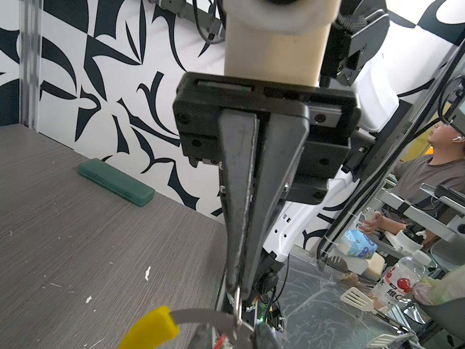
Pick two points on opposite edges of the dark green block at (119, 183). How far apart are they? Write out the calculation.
Real size ≈ 20.4 cm
Edges: (82, 163), (150, 200)
Apparent size = √((150 - 82)² + (200 - 163)²) = 77 px
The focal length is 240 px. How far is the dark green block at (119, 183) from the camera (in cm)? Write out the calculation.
Depth = focal length · real size / apparent size = 240 · 20.4 / 77 = 63.6 cm
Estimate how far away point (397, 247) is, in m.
1.148
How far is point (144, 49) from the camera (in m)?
0.641
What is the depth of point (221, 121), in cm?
11.5
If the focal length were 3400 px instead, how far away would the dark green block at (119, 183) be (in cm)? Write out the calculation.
Depth = focal length · real size / apparent size = 3400 · 20.4 / 77 = 900.8 cm
